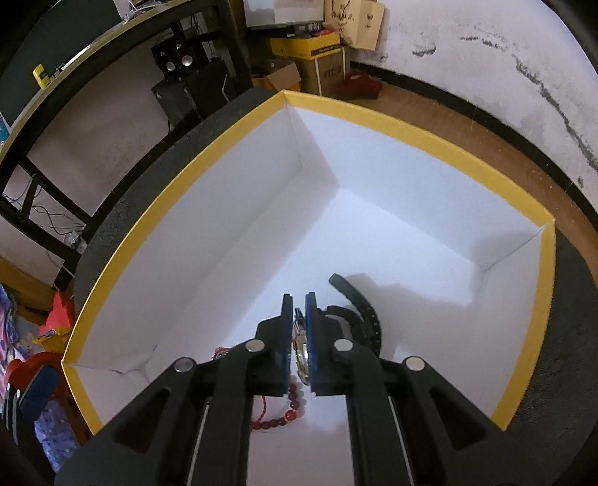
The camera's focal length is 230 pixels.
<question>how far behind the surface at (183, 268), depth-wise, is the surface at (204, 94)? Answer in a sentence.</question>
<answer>Relative to the surface at (183, 268), the surface at (204, 94) is further back by 52.0 cm.</answer>
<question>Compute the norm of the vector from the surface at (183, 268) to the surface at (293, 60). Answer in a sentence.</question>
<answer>Taking depth into account, the surface at (183, 268) and the surface at (293, 60) are 114.0 cm apart.</answer>
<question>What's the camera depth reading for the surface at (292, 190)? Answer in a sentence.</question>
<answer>In this image, the depth of the surface at (292, 190) is roughly 25.0 cm.</answer>
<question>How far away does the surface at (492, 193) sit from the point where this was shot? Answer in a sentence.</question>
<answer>The camera sees the surface at (492, 193) at a depth of 11.2 cm.</answer>
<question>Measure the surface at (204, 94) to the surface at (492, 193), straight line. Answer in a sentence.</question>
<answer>distance from the surface at (204, 94) to the surface at (492, 193) is roughly 95.9 cm</answer>
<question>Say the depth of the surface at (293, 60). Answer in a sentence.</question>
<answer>The camera is separated from the surface at (293, 60) by 84.8 cm.</answer>
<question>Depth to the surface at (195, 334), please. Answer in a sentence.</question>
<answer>The estimated depth of the surface at (195, 334) from the camera is 19.6 cm.</answer>
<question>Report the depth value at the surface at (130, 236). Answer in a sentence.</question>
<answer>Measured from the camera, the surface at (130, 236) is 12.6 cm away.</answer>
